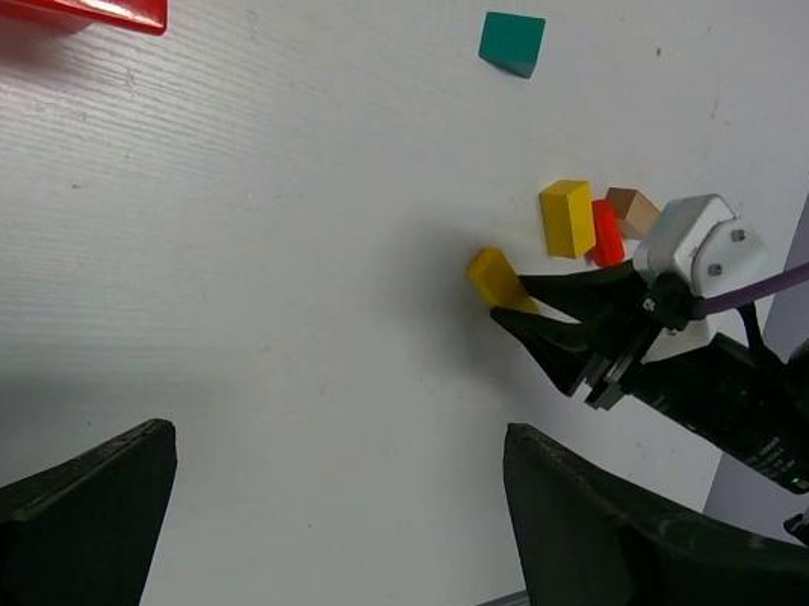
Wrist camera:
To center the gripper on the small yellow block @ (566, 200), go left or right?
Right.
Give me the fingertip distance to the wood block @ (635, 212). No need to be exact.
403mm.
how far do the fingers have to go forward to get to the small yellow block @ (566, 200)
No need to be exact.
268mm.
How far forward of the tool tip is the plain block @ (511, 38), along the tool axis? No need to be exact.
295mm.
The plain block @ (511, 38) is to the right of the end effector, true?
Yep.
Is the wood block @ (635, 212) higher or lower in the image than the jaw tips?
Higher.
